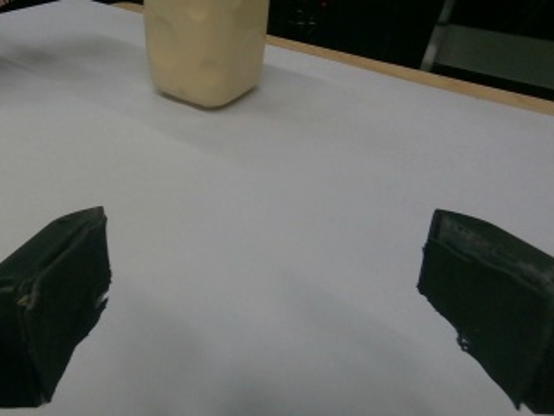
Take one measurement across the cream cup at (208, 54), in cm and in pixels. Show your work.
Real span ~ 9.6 cm
Opposite edges: (148, 54), (262, 54)
Apparent span = 262 - 148 = 114 px
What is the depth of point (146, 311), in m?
0.170
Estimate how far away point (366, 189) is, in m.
0.241
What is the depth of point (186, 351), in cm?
15.6
